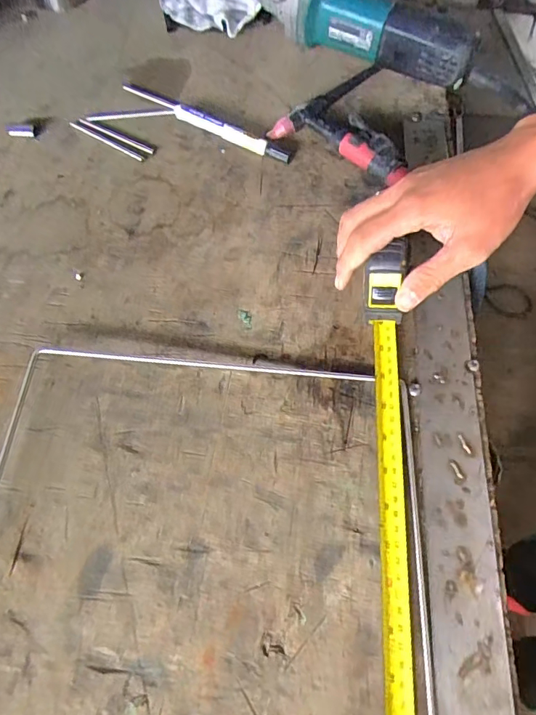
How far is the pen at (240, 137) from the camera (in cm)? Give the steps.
Opposite edges: (173, 109), (292, 158)
True span parallel to the image plane ≈ 13.5 cm
Apparent span = sqrt((292 - 173)^2 + (158 - 109)^2) = 129 px
Focal length ≈ 470 px
Distance from the camera = focal length * true span / apparent span = 470 * 13.5 / 129 = 49.2 cm
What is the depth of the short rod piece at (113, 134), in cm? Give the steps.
Opposite edges: (80, 120), (154, 153)
True span parallel to the image plane ≈ 8.7 cm
Apparent span = sqrt((154 - 80)^2 + (153 - 120)^2) = 81 px
Distance from the camera = focal length * true span / apparent span = 470 * 8.7 / 81 = 50.5 cm
